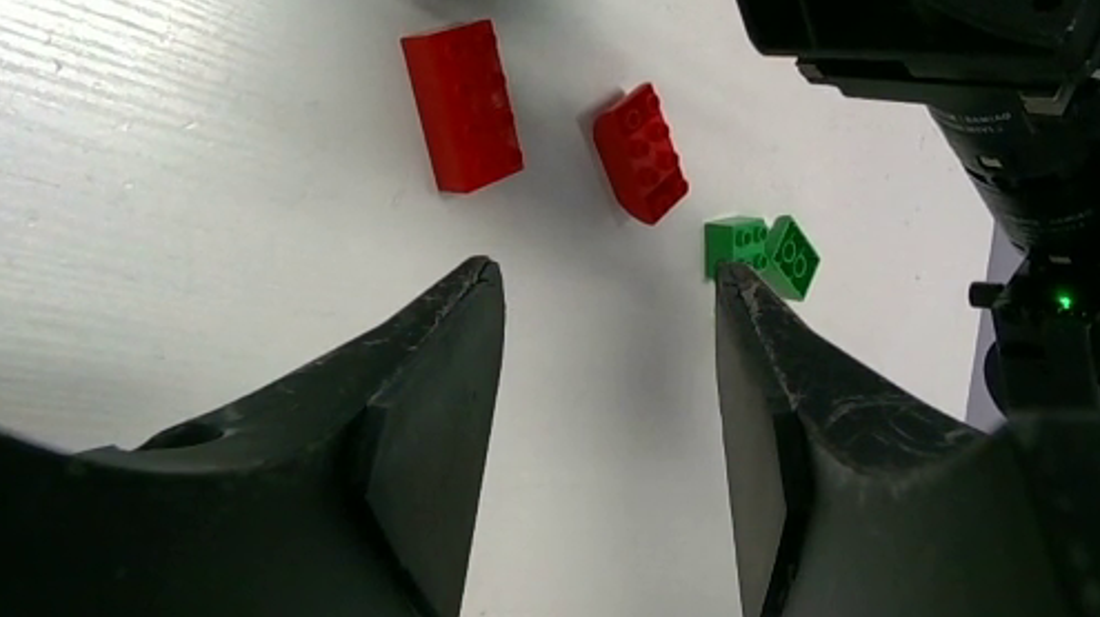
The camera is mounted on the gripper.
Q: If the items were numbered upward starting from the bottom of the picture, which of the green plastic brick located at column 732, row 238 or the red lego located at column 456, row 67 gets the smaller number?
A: the green plastic brick
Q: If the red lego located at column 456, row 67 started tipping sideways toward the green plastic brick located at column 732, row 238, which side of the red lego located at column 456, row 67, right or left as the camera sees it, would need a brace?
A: right
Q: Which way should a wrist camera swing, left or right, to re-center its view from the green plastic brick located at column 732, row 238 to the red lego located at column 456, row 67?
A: left
